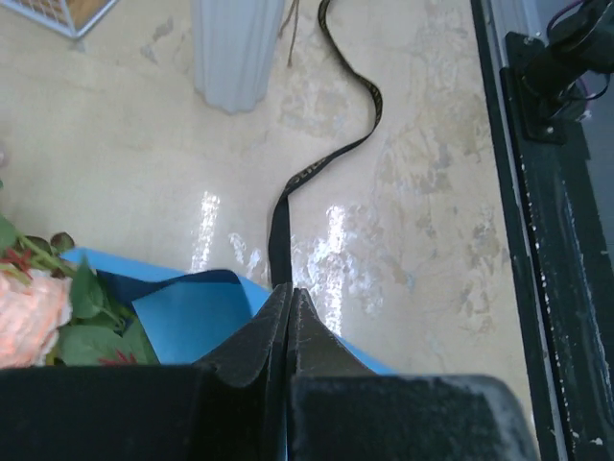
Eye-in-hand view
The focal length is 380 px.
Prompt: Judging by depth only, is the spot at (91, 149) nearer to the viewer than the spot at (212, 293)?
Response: No.

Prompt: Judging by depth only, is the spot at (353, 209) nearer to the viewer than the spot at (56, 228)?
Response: No.

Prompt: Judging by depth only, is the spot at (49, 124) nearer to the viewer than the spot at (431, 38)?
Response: Yes.

